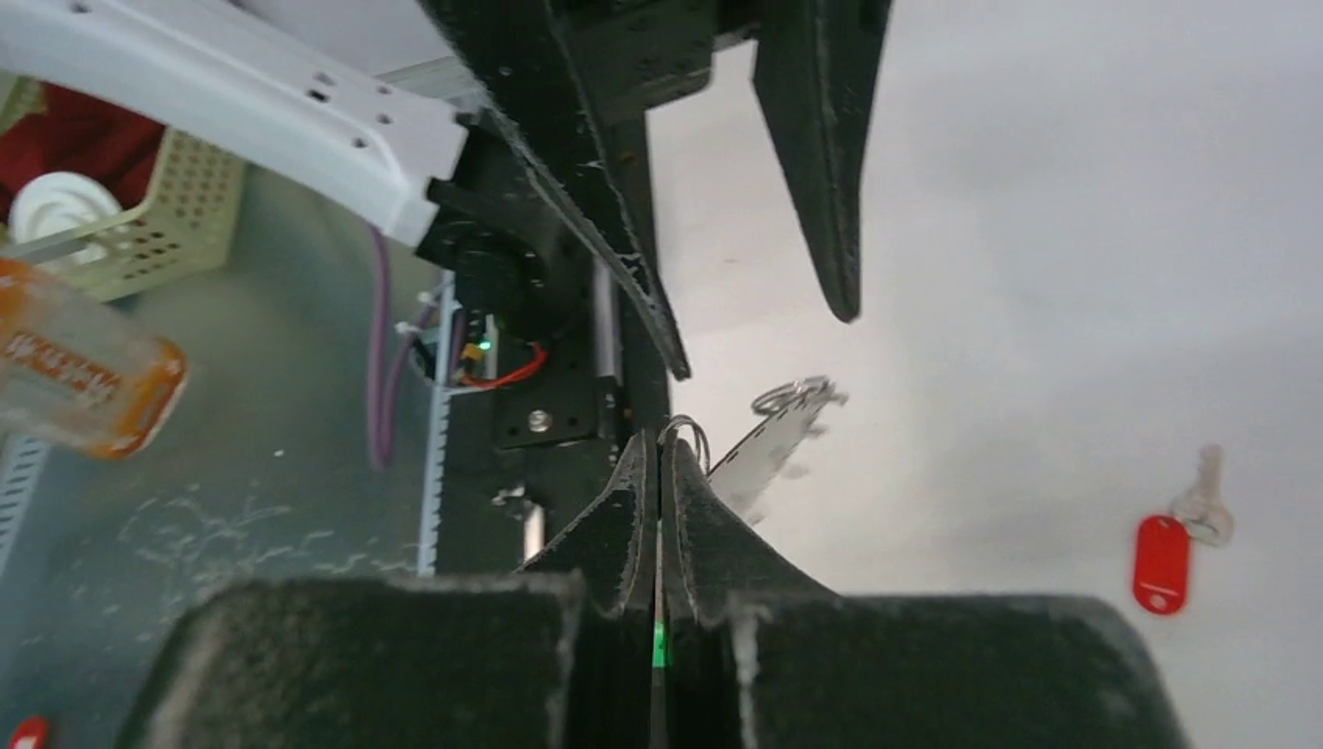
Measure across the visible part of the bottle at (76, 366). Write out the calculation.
Physical span ≈ 9.8 cm
Endpoints: (52, 442), (98, 303)
Apparent span = √((98 - 52)² + (442 - 303)²) = 146 px
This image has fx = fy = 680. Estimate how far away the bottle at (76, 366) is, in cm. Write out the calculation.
Depth = focal length × physical span / apparent span = 680 × 9.8 / 146 = 45.6 cm
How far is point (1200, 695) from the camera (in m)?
0.304
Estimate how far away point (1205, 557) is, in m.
0.327
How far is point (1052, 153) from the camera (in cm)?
44.7
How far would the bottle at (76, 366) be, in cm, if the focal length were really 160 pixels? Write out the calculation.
Depth = focal length × physical span / apparent span = 160 × 9.8 / 146 = 10.7 cm
